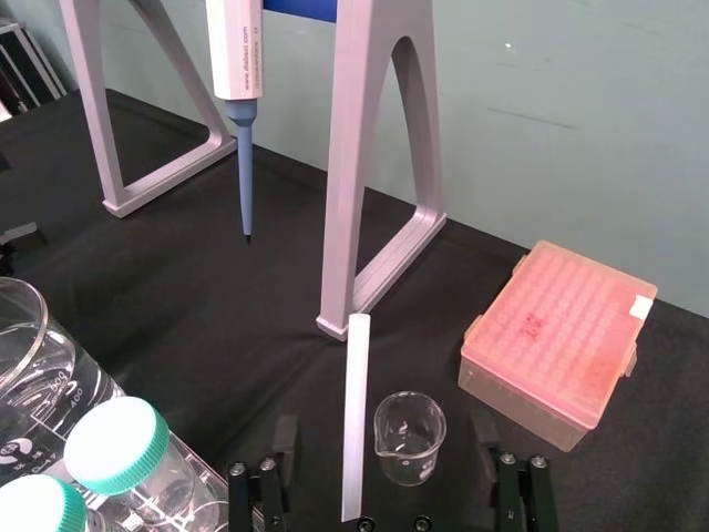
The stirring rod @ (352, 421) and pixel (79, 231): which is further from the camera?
pixel (79, 231)
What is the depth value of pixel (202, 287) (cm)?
37.8 centimetres
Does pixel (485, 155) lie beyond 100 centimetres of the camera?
no
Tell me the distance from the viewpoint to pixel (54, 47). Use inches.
50.3 inches
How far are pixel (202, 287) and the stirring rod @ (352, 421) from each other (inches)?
10.7 inches
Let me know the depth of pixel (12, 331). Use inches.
9.7 inches
